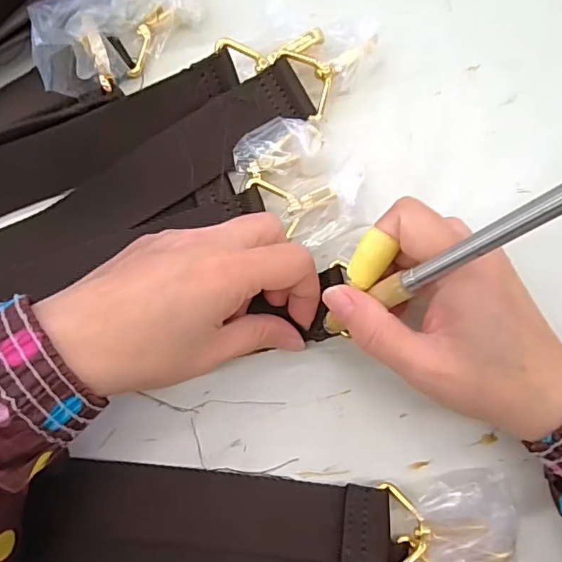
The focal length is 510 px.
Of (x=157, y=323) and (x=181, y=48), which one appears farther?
(x=181, y=48)

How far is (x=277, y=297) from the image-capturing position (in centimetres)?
26.2

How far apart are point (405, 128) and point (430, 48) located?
0.177 ft

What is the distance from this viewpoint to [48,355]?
19.0cm

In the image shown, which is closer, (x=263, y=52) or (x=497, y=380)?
(x=497, y=380)

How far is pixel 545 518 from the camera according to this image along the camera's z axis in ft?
0.800

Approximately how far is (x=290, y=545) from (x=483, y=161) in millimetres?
231

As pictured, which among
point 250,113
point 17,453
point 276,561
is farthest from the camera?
point 250,113

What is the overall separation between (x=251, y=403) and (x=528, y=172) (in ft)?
0.653

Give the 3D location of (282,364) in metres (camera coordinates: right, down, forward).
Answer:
(0.001, 0.046, 0.271)

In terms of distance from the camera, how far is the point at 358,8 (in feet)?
1.054

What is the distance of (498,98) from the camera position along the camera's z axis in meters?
0.301

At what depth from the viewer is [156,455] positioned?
10.17 inches

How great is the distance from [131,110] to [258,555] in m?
0.238

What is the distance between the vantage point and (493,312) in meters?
0.198

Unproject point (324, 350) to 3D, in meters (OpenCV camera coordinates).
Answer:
(0.024, 0.038, 0.270)

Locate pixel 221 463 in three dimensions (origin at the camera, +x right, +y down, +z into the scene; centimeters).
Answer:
(-3.1, 9.5, 25.6)

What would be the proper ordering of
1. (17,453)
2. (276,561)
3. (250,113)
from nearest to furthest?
(17,453), (276,561), (250,113)

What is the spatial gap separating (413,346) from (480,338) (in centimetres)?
2.7

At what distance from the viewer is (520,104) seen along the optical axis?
29.9 centimetres

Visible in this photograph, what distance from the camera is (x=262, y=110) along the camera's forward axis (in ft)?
0.938

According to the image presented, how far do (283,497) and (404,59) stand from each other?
257 mm

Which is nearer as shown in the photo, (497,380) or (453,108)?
(497,380)
